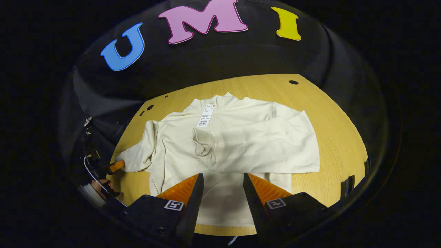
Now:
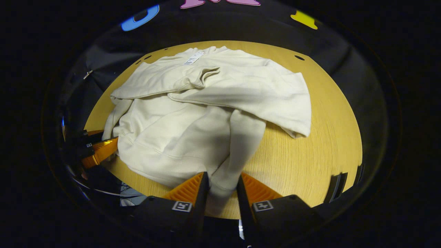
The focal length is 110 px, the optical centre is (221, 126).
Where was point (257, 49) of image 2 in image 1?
[255, 87]
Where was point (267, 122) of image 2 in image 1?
[292, 174]
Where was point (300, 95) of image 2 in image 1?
[309, 138]
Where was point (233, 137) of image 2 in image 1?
hidden
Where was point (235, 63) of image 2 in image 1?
[248, 117]
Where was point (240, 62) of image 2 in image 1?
[252, 114]
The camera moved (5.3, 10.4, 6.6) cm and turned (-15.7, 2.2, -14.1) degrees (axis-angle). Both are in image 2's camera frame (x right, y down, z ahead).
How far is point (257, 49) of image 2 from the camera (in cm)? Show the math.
In image 1: (255, 87)
Lens distortion: too large to triangulate
Depth ~ 37.1 cm
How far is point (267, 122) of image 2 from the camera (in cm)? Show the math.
In image 1: (292, 174)
Lens distortion: too large to triangulate
Depth ~ 17.7 cm
